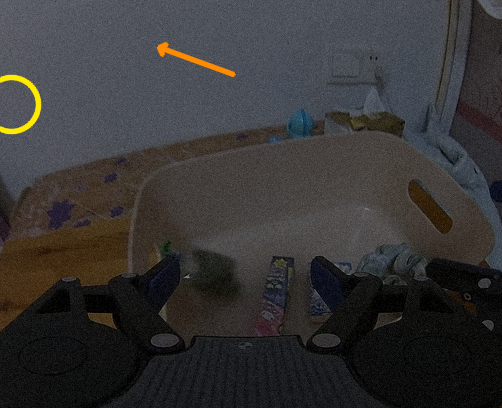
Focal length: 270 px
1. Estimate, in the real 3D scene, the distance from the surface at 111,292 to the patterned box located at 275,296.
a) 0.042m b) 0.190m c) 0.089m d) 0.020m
b
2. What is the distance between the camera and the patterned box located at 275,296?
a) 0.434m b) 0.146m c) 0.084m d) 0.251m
d
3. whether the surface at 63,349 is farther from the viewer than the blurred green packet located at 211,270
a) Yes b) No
b
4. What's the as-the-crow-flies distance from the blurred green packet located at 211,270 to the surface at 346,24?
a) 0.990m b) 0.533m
b
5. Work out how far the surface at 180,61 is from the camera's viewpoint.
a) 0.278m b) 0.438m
b
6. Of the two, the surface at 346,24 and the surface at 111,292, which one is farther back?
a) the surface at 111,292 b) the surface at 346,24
b
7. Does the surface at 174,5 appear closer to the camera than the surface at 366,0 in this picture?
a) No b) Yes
b
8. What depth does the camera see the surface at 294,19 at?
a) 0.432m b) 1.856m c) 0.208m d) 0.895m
a
